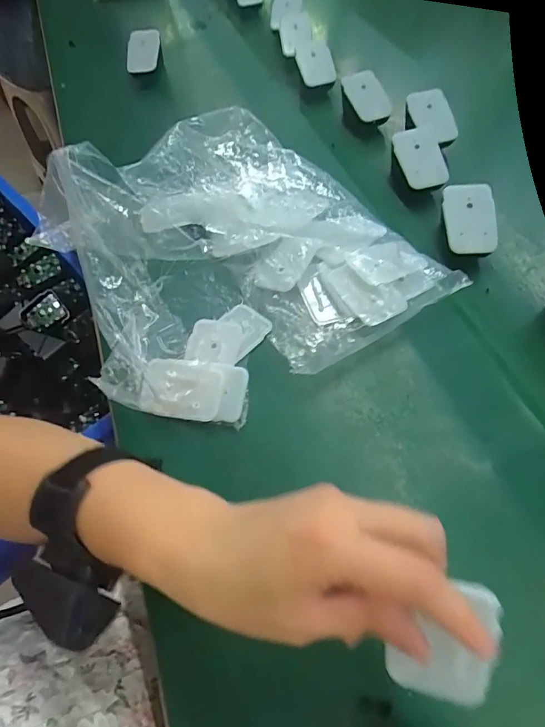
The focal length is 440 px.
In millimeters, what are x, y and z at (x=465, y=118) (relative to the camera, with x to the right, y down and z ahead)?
(589, -747, 1335)

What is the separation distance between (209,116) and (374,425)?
0.35 meters

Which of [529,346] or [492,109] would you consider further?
[492,109]

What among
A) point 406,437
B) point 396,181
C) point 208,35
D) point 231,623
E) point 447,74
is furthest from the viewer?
point 447,74

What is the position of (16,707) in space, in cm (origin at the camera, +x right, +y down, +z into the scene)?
(-15.7, 21.1, 26.8)

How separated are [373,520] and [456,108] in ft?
4.81

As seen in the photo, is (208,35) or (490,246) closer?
(490,246)

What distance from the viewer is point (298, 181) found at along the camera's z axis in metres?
0.43

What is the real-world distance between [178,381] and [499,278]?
0.29m

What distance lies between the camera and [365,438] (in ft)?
1.06

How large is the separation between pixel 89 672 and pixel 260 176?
43.8cm

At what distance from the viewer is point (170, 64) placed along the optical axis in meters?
0.60

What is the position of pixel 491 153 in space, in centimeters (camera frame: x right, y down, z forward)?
(71.8, -68.8, 143.3)

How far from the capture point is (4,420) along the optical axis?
0.29m

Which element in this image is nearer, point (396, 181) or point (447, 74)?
point (396, 181)

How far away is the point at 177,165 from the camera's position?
0.40m

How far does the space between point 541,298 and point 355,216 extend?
0.574 feet

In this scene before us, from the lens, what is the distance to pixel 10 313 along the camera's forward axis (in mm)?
589

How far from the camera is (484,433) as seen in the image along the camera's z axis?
31.5 cm

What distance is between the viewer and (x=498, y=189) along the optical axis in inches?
57.96

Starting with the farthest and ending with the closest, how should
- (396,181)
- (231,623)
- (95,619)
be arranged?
(396,181)
(95,619)
(231,623)

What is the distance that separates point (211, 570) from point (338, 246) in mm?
293

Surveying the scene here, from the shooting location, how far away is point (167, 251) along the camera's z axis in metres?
0.41
